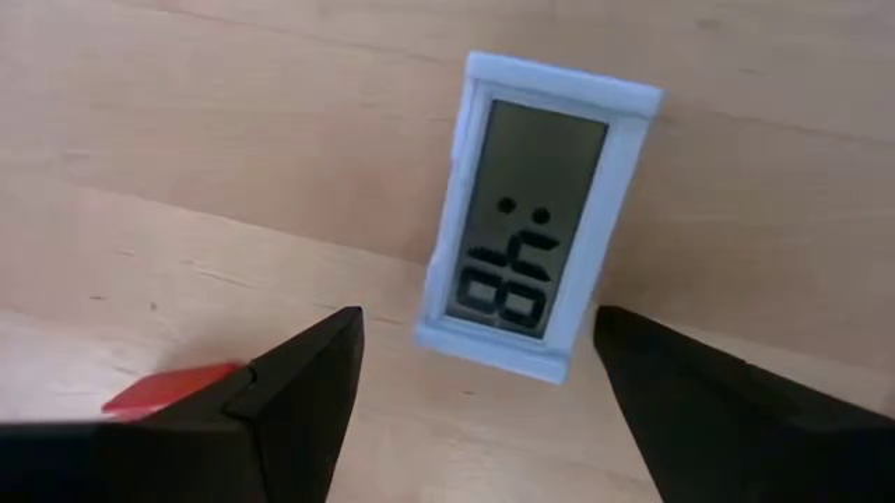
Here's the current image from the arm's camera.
Do the fingers need to come up or go down in the wrist cam's view to aim at the small digit display seen at (539, 239)? Answer: Up
How far does the camera sit from the small digit display seen at (539, 239)? Report lengths in centimetres. A rough figure will do. Spell it out. Answer: Nine centimetres
